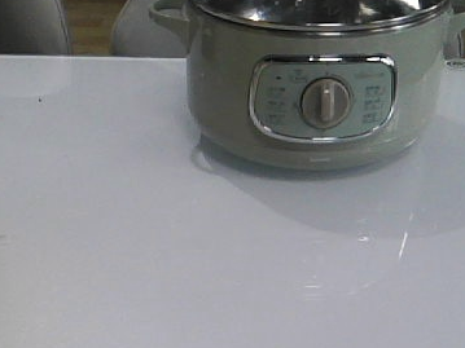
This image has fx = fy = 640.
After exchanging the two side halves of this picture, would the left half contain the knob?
Yes
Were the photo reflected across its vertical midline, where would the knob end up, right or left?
Left
